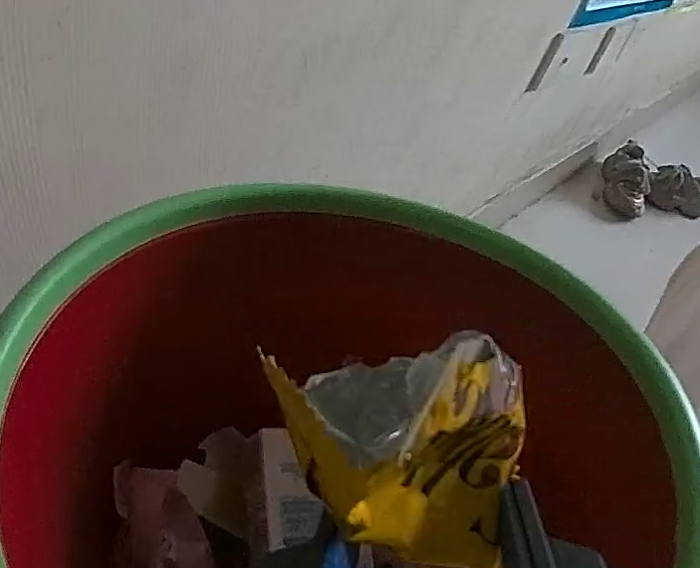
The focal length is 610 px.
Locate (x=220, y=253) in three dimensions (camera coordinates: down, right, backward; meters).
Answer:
(-0.014, -0.055, -0.254)

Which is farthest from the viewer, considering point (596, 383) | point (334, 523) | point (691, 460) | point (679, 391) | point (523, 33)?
point (523, 33)

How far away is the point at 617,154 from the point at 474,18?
752 mm

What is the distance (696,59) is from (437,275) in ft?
4.776

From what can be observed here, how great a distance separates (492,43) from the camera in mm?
542

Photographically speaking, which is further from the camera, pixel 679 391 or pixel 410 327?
pixel 410 327

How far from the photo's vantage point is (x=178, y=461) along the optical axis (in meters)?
0.304

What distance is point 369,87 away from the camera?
45.4 centimetres

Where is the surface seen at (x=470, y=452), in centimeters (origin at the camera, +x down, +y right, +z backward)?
(2.8, 2.0, -9.8)

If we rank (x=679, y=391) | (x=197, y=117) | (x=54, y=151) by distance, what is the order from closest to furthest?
(x=679, y=391)
(x=54, y=151)
(x=197, y=117)

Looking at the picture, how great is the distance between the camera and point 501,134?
2.384 feet

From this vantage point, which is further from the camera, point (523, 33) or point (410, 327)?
point (523, 33)

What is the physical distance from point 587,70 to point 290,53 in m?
0.590

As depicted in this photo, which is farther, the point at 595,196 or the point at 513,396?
the point at 595,196

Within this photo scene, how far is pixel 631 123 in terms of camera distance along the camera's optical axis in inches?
48.28

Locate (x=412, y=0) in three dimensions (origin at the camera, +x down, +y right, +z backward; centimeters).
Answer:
(-20.7, 4.0, -41.0)

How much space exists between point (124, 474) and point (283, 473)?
73 millimetres

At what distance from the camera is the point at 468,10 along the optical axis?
469 mm

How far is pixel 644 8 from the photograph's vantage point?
30.56 inches

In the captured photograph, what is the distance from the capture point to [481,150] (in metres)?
0.716

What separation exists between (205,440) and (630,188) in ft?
3.313

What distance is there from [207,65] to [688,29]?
113.9 cm

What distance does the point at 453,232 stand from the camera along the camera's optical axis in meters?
0.256
